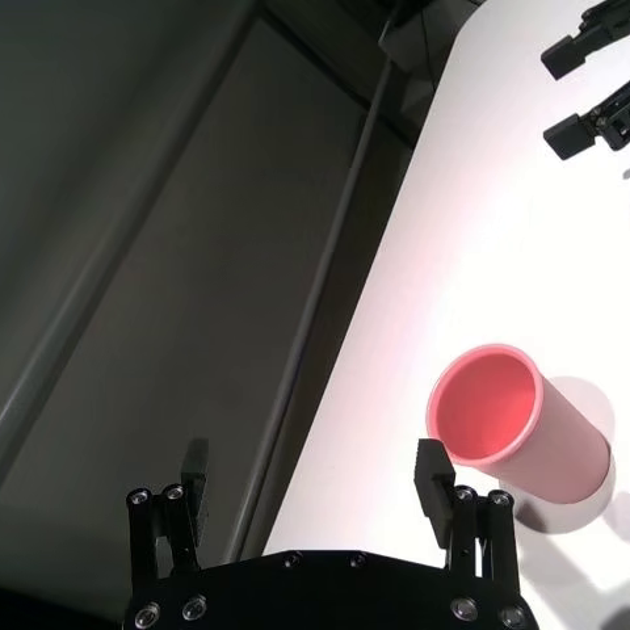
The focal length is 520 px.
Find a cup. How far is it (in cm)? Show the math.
Pixel: (500, 420)
Opposite edges: (449, 365), (577, 500)
Size in the image = √((577 - 449)² + (500 - 365)²) = 186 px
Physical size ≈ 9.6 cm
Distance = focal length · physical size / size in the image = 520 · 9.6 / 186 = 26.8 cm
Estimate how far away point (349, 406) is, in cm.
47.9
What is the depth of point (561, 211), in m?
0.395
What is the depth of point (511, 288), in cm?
39.6
